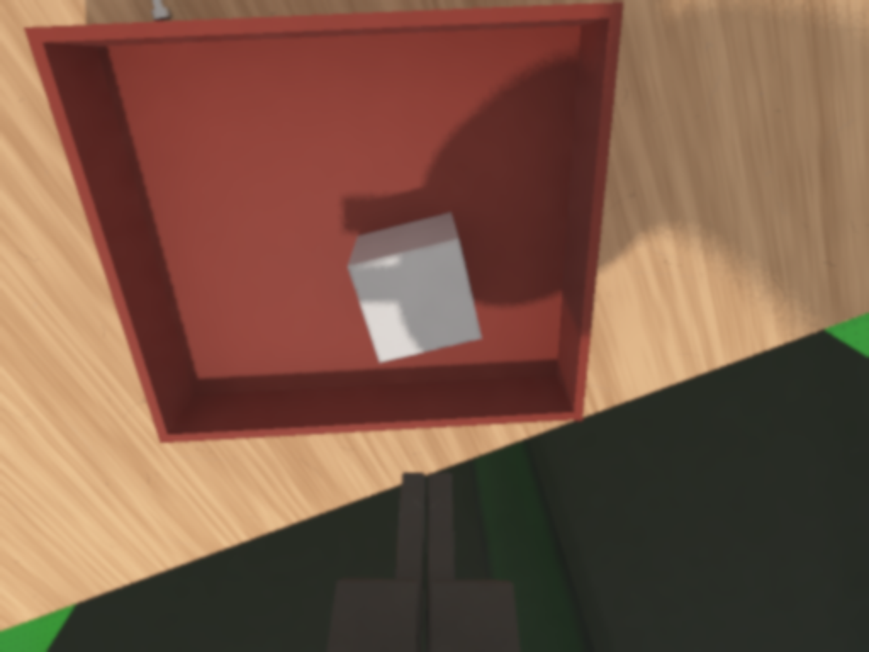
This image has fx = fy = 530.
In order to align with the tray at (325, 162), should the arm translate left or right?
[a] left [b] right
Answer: [a] left
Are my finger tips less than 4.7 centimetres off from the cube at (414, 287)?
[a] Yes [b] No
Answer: [b] No
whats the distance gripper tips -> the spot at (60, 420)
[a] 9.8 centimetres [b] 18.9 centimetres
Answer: [b] 18.9 centimetres
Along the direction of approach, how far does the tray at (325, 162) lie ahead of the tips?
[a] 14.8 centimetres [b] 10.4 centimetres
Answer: [b] 10.4 centimetres
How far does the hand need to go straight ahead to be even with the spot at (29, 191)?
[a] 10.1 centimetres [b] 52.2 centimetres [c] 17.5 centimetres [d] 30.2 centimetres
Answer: [a] 10.1 centimetres
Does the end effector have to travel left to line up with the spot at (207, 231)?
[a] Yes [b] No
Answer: [a] Yes
